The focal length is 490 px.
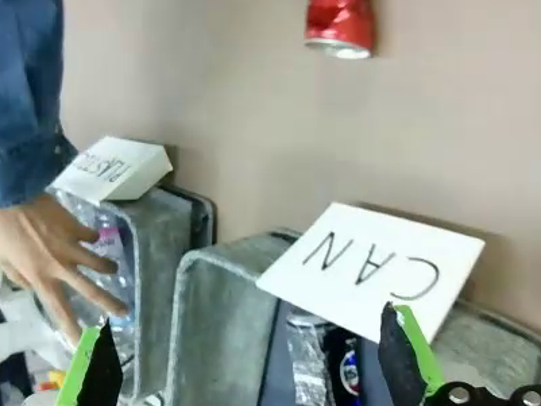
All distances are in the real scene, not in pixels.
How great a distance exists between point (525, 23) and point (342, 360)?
29.4 cm

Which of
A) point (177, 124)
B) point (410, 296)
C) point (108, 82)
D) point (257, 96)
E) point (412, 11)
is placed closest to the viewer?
point (410, 296)

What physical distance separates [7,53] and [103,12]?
0.334m

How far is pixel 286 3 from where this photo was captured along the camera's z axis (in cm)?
41.9

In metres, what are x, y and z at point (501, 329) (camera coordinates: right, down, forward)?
(0.162, 0.087, 0.309)

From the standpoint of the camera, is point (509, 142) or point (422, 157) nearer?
point (509, 142)

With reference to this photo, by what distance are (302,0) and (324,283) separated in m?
0.248

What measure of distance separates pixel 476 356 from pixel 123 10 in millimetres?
553

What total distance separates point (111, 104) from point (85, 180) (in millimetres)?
143

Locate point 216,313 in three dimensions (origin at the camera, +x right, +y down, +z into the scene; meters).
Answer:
(-0.049, 0.102, 0.441)

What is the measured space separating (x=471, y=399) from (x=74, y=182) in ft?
1.625

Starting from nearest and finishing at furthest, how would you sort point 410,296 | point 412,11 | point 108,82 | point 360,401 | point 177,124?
point 410,296 < point 412,11 < point 360,401 < point 177,124 < point 108,82

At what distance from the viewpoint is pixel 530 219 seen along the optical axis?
30.6cm

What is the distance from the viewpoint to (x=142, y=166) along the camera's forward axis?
49.5cm

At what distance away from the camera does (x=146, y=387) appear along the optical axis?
1.572 feet

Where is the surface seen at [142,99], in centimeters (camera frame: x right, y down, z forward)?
(-15.2, -12.5, 56.3)

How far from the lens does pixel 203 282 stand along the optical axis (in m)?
0.413

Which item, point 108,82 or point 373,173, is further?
point 108,82

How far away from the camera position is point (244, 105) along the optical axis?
1.514 feet

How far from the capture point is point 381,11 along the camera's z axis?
14.31 inches

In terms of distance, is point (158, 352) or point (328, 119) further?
point (158, 352)

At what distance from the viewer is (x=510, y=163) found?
313 millimetres

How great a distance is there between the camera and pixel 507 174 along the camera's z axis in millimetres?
315
